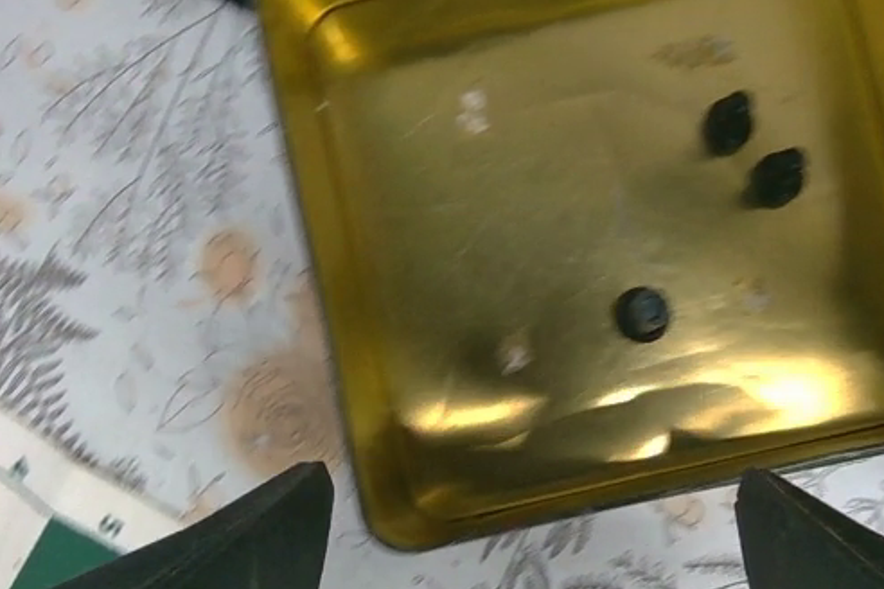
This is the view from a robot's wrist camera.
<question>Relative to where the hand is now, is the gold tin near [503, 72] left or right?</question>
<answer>left</answer>
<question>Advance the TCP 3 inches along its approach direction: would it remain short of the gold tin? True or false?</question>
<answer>true</answer>
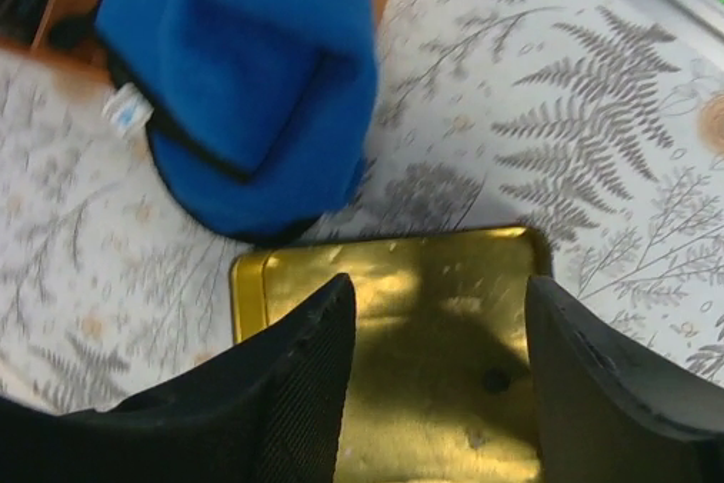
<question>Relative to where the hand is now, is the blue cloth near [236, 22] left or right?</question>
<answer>left</answer>
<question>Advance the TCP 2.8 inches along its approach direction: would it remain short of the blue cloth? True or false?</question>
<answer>true</answer>
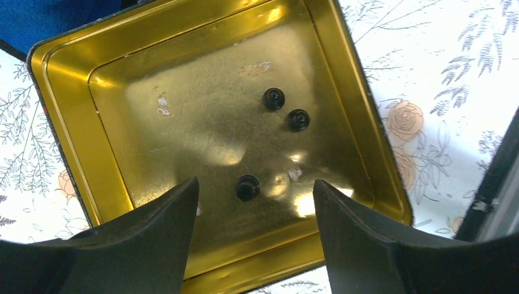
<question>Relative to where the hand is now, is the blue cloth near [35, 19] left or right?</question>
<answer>left</answer>
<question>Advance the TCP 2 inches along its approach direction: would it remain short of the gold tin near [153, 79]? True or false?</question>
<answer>true</answer>
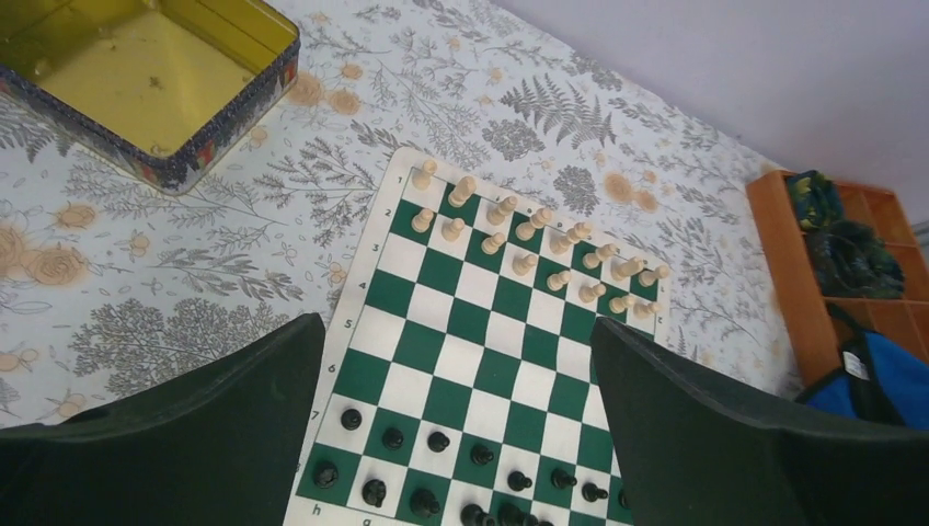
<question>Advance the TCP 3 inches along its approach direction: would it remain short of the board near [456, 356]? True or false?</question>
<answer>true</answer>
